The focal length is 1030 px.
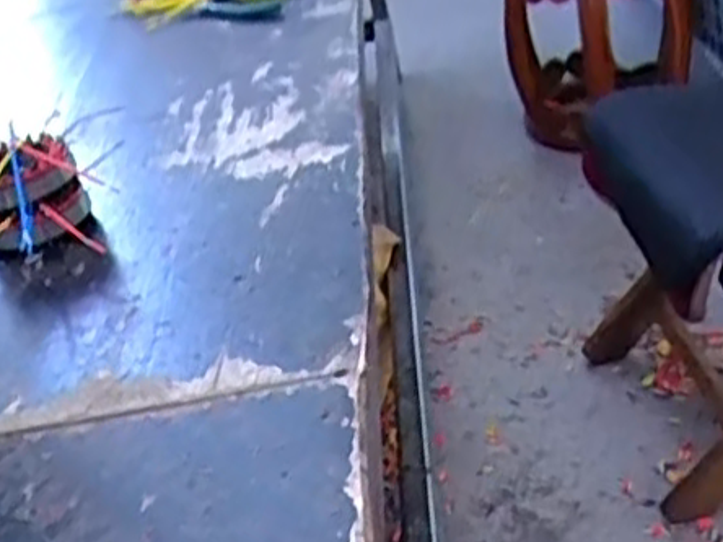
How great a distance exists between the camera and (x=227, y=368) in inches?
24.33

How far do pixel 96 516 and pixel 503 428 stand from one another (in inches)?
32.42

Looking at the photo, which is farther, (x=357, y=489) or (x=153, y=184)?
(x=153, y=184)

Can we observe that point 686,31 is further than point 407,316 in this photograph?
Yes

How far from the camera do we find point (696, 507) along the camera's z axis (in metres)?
1.09

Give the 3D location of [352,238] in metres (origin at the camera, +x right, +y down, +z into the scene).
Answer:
(-0.006, -0.023, 0.723)

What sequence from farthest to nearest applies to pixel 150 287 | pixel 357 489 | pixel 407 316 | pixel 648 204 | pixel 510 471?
pixel 407 316 > pixel 510 471 > pixel 648 204 > pixel 150 287 > pixel 357 489

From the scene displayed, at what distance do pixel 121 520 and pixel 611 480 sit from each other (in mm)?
787

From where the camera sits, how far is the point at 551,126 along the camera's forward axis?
190.3 centimetres

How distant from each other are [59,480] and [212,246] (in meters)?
0.25

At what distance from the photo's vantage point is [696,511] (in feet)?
3.59

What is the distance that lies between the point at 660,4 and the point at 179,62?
955 mm

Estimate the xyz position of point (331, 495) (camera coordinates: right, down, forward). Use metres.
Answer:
(-0.015, 0.111, 0.512)

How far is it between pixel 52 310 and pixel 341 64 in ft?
1.29

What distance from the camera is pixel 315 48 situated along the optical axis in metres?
1.07

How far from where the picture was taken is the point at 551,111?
1903 mm

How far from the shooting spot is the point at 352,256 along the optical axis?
2.316 feet

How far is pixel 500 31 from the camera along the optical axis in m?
1.97

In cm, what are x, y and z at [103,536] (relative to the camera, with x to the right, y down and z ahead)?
(-13.0, 13.4, 52.8)

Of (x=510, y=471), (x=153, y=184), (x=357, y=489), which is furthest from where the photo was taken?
(x=510, y=471)

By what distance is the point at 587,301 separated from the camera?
1.47 metres
